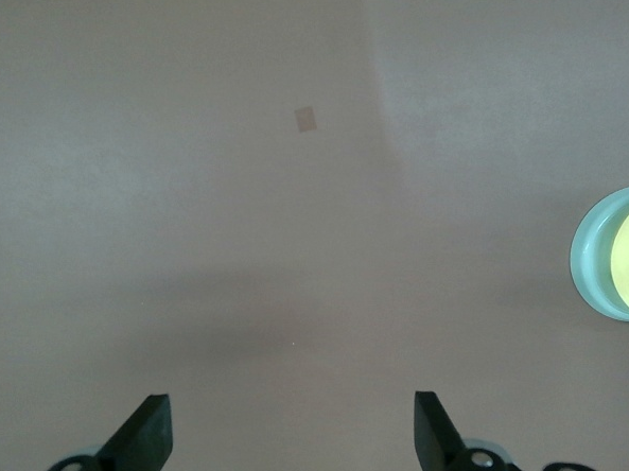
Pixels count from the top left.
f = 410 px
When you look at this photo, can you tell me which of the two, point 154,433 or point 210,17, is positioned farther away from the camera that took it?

Point 210,17.

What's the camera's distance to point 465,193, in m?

0.532 meters.

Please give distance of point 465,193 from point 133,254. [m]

0.457 meters.

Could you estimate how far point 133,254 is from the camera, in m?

0.574 meters.

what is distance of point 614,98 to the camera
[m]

0.505 meters.

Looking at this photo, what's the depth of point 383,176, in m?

0.537 meters.

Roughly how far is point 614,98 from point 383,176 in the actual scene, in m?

0.300 meters.

